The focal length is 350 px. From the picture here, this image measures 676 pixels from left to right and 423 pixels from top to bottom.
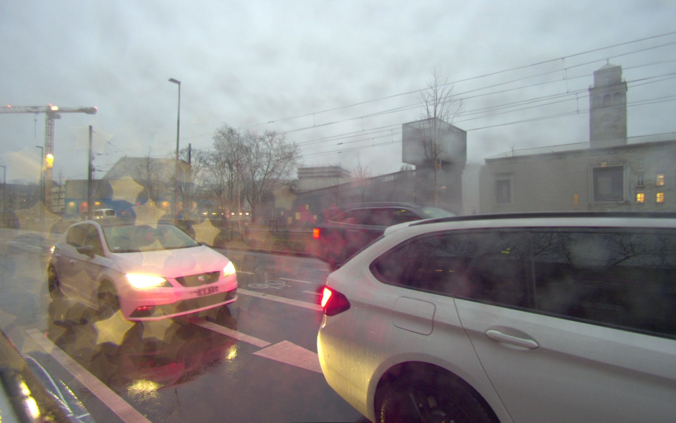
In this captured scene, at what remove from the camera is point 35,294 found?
20.9ft

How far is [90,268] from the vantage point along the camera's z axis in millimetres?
5002

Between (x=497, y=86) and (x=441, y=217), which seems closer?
(x=497, y=86)

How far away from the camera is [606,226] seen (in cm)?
163

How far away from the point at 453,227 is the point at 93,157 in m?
39.2

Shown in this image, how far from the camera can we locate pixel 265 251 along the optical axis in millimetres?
13499

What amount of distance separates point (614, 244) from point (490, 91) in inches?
36.0

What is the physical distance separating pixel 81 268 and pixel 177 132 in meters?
15.9

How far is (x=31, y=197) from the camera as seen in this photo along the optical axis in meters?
42.9

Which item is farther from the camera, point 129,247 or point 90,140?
point 90,140

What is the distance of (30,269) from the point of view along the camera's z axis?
10.0 m

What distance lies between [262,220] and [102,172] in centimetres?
3285

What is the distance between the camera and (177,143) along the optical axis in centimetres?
1946

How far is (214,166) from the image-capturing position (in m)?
65.1

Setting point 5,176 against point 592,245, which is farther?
point 5,176

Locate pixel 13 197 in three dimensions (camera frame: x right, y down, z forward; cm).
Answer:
(-4466, -166, 4907)

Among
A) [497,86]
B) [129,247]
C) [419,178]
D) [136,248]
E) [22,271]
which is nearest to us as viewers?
[497,86]

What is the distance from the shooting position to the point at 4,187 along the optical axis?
51288 mm

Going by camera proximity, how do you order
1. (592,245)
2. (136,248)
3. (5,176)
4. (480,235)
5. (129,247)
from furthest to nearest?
1. (5,176)
2. (129,247)
3. (136,248)
4. (480,235)
5. (592,245)

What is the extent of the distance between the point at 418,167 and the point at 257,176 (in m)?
36.8

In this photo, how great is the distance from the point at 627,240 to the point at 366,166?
24.6 metres

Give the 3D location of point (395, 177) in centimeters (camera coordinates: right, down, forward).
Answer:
(820, -418, 4602)

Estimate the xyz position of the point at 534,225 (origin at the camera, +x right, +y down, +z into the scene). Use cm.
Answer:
(106, 8, 185)
